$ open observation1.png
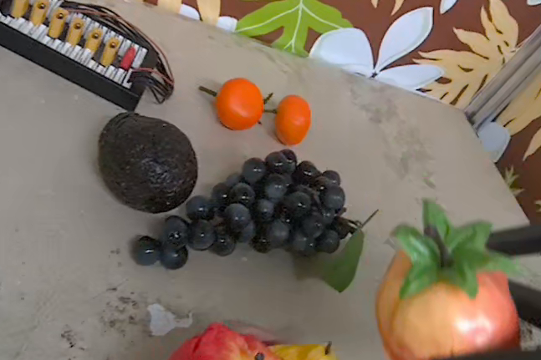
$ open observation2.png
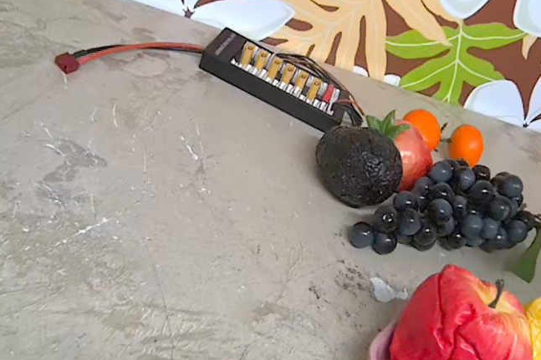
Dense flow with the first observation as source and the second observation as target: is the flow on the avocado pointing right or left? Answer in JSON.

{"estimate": "right"}

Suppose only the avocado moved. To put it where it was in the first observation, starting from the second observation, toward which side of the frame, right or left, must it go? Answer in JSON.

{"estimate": "left"}

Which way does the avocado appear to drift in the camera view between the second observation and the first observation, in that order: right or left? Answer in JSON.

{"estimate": "left"}

